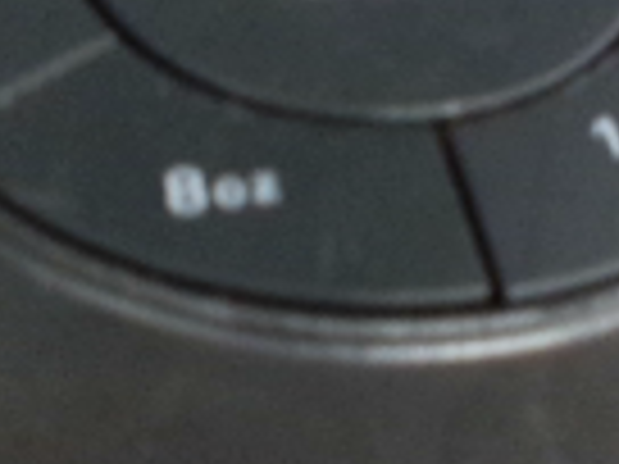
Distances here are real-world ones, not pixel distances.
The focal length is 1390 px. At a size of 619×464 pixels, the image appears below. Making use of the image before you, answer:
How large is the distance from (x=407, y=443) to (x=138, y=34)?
3.1cm

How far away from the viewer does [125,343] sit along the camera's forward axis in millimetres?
72

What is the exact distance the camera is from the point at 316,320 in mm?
73

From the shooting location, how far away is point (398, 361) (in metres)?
0.072

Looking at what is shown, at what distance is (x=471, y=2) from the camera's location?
0.087 metres

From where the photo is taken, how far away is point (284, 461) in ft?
0.223

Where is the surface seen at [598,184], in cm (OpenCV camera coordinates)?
(1.6, -0.3, 7.9)

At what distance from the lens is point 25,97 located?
8.1cm

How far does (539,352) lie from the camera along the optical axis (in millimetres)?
73

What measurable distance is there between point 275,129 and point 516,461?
0.079 ft

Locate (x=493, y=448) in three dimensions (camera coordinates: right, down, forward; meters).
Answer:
(0.009, 0.011, 0.069)

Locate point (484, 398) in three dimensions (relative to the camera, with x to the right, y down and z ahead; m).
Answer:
(0.009, 0.008, 0.071)

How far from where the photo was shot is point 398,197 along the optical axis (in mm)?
78

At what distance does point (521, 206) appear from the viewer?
0.078m
